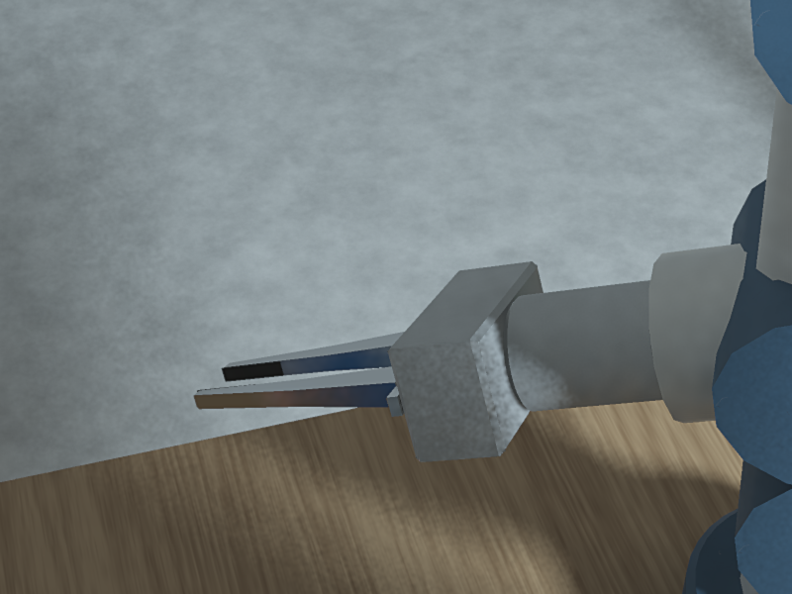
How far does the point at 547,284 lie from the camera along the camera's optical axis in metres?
2.32

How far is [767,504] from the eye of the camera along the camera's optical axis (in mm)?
679

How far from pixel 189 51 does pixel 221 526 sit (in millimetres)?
1975

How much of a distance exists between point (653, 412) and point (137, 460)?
11.40 inches

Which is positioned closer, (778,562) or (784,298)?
(784,298)

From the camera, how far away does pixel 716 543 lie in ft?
2.65

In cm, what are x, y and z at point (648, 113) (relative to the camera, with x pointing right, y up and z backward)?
(40.6, 29.5, -261.9)

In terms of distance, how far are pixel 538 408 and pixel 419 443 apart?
0.179ft

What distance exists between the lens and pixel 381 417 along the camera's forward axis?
3.012 ft

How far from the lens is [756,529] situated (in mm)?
691

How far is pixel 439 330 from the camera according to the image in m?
0.70

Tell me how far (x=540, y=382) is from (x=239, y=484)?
0.24 m

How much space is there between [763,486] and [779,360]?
8.7cm

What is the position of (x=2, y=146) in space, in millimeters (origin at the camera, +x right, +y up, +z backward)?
(-616, 236, -2555)

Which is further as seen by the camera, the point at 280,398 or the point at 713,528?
the point at 713,528

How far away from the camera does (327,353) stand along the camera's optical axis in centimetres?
77.8

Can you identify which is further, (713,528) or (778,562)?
(713,528)

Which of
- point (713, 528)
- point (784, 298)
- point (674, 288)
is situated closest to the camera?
point (784, 298)

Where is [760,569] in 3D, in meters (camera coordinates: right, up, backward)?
(0.158, -0.118, -0.707)

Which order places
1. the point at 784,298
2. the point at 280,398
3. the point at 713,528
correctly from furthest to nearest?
1. the point at 713,528
2. the point at 280,398
3. the point at 784,298

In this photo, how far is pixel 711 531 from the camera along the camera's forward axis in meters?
0.81

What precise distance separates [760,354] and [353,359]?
219 millimetres

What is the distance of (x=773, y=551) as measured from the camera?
27.47 inches
